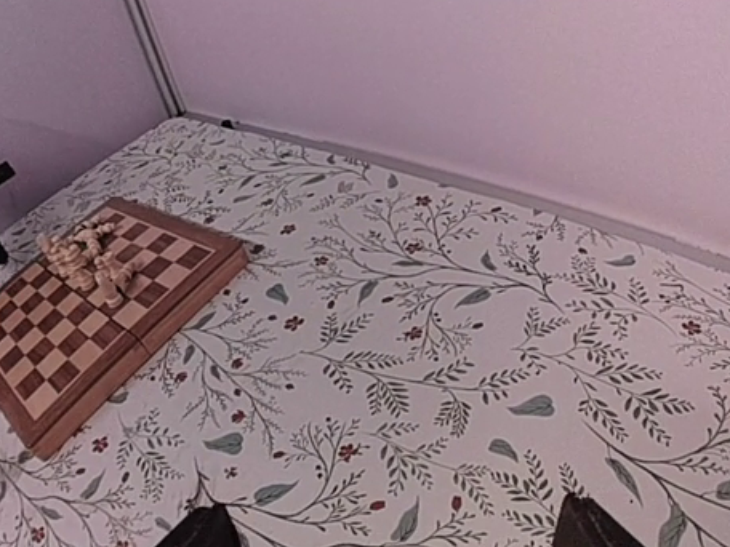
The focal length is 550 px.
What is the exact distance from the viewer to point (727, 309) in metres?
0.368

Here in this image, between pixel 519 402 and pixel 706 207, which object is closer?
pixel 519 402

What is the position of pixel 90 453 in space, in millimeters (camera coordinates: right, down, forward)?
(-231, 152, 403)

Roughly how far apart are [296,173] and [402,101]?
16.0 centimetres

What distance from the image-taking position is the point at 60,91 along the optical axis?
0.822 m

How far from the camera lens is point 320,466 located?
35.9 cm

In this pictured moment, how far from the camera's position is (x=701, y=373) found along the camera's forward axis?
0.335 meters

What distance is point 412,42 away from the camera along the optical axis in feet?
1.752

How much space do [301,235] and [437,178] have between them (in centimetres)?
16.3

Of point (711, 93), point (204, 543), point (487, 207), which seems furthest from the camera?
point (487, 207)

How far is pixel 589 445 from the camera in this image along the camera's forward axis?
323 mm

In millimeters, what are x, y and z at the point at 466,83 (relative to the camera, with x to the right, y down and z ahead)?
(102, -191, 522)

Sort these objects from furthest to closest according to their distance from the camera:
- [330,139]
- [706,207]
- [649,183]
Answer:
[330,139], [649,183], [706,207]

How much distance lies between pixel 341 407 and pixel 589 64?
347 mm

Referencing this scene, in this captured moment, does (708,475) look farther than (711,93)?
No

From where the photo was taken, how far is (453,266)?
47.9 centimetres

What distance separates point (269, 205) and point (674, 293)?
441 millimetres

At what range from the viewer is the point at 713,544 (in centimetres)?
24.8

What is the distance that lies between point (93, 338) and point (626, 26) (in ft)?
1.788

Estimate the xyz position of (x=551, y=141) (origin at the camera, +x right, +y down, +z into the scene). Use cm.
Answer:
(18.1, -12.8, 49.8)

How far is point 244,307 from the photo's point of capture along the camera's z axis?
498 mm

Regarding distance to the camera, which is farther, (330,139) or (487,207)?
(330,139)

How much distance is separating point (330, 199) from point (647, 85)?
1.159 ft
